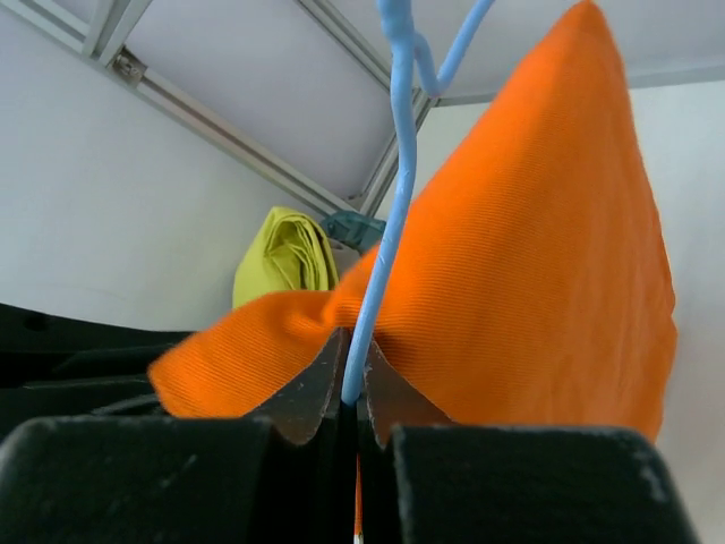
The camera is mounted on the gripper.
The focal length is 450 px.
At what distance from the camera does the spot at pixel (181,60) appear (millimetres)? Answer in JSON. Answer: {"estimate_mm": 650}
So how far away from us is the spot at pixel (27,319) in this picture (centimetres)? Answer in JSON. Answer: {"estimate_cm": 15.8}
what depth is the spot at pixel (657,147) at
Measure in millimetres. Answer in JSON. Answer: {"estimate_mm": 496}
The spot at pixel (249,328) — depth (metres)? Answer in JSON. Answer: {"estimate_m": 0.147}
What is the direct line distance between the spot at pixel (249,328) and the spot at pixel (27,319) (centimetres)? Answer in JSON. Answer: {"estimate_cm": 8.4}
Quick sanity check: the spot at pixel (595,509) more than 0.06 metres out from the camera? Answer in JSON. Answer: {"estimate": false}
